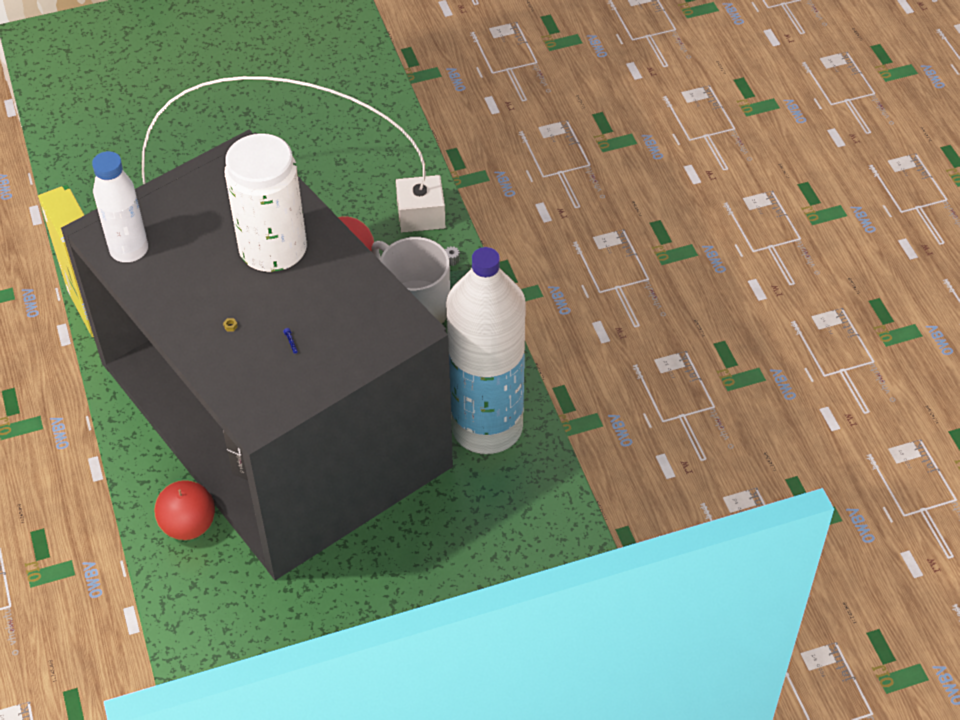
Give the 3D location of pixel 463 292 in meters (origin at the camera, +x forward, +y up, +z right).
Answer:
(1.874, 0.074, -0.018)

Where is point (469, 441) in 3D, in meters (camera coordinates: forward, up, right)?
(2.053, -0.098, -0.013)

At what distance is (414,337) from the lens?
1.848 m

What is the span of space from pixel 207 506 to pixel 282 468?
0.626ft

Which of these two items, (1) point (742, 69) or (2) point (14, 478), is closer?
(2) point (14, 478)

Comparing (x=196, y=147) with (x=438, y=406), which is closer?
(x=438, y=406)

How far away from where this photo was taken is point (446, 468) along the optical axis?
6.710 feet

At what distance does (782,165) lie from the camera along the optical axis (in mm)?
3531

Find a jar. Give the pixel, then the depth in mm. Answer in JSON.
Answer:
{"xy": [265, 202], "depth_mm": 1810}

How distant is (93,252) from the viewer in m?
1.925

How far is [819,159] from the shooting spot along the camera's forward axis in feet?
11.616

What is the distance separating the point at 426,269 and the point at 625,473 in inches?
38.66

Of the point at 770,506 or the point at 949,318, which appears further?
the point at 949,318

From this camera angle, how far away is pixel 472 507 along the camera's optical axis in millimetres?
2018

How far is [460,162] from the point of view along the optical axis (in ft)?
11.625

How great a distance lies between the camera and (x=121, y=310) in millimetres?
2082

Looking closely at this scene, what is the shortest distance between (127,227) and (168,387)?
0.295 m

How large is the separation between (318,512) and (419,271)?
1.379ft
